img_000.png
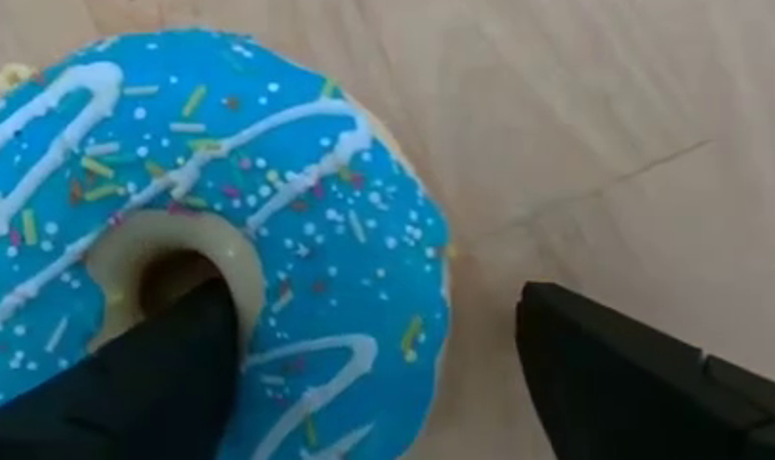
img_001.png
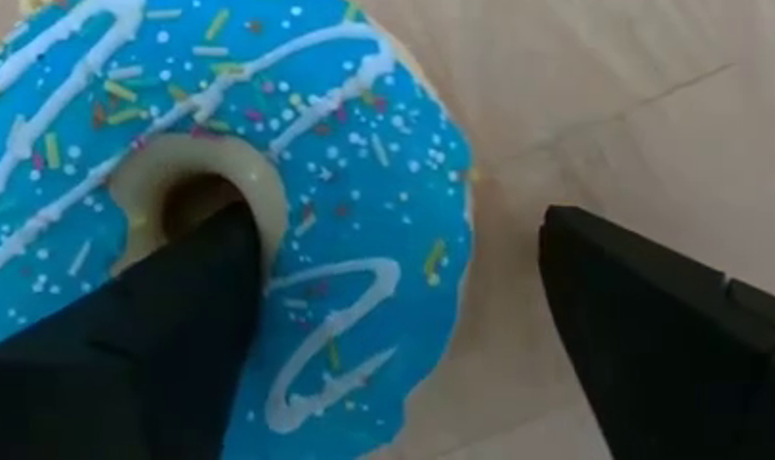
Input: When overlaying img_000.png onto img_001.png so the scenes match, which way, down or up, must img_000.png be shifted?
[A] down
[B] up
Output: [B] up
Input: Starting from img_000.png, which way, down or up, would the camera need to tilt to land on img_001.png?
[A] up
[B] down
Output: [B] down
